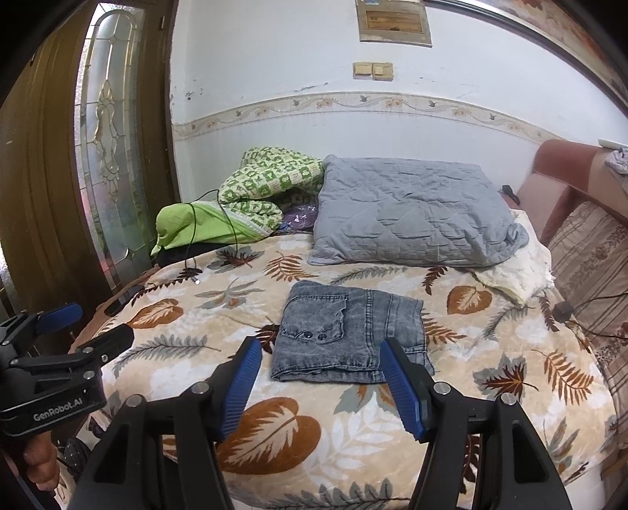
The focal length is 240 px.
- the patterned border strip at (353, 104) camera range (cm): 83.9
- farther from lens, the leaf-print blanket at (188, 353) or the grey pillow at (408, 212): grey pillow
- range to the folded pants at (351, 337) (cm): 36.3
